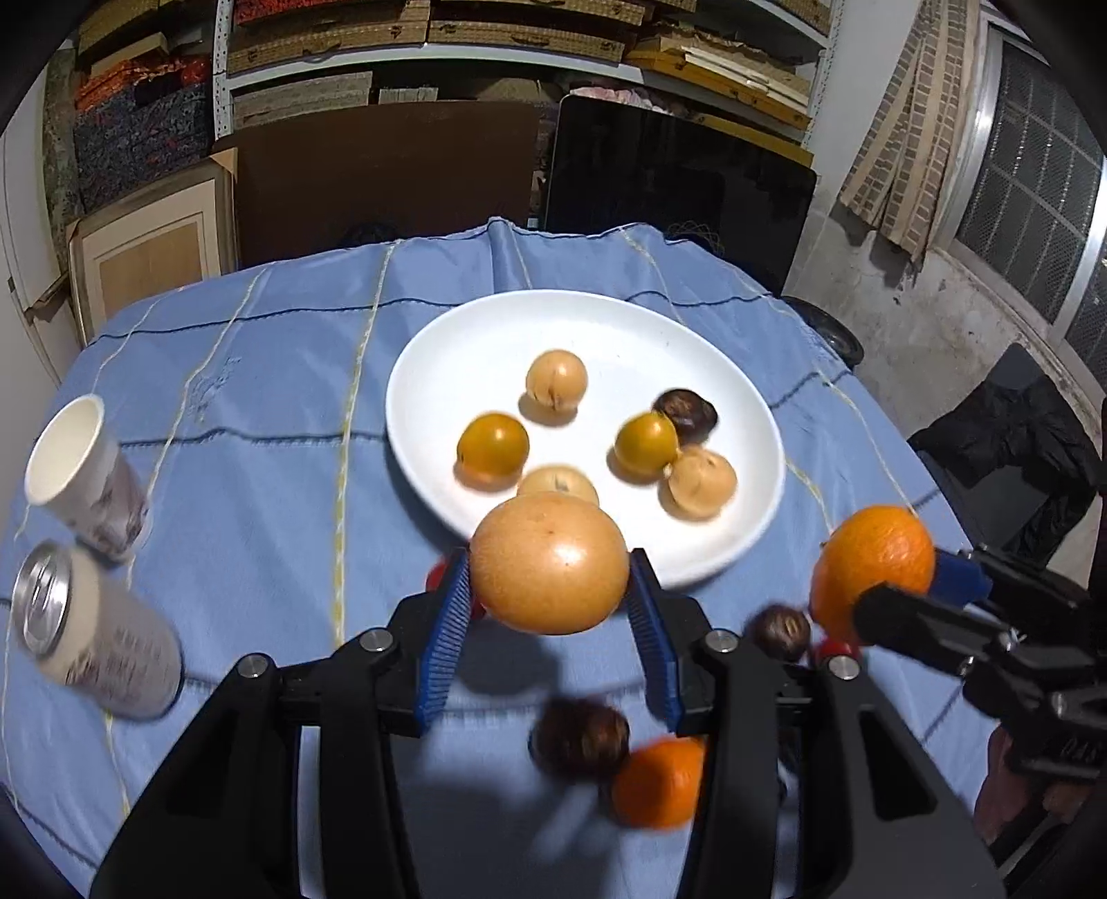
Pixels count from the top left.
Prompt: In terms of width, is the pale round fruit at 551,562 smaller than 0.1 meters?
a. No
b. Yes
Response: b. Yes

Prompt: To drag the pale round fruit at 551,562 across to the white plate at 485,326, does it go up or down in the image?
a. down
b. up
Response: b. up

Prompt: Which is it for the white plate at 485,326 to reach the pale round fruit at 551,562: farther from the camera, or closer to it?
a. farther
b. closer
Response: b. closer

